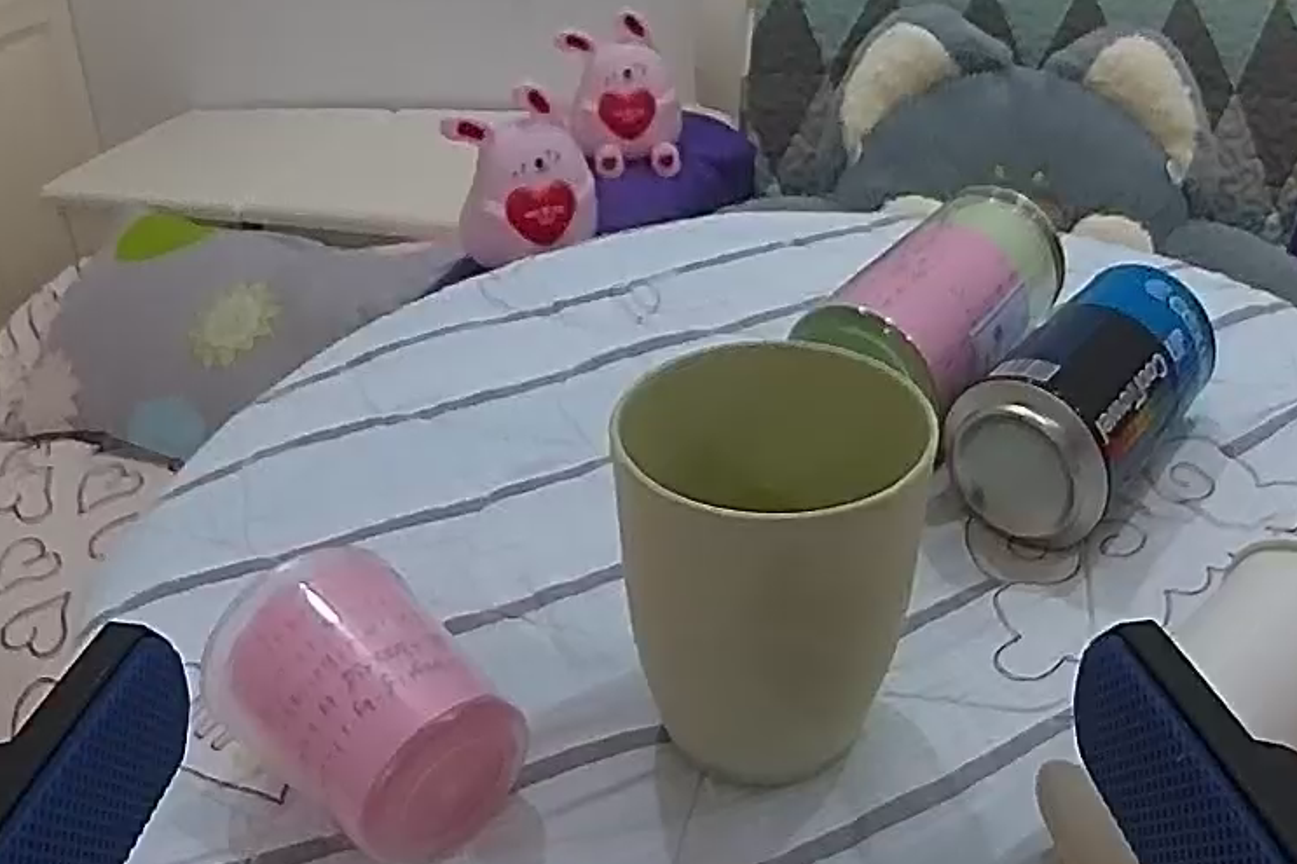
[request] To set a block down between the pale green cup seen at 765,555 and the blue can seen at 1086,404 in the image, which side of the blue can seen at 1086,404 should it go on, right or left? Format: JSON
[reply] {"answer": "left"}
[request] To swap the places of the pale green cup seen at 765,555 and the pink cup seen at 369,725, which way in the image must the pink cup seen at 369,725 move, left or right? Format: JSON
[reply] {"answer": "right"}
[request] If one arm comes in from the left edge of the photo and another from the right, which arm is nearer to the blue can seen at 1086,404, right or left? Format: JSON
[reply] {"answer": "right"}
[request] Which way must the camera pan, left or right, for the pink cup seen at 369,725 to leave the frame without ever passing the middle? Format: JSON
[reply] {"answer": "right"}
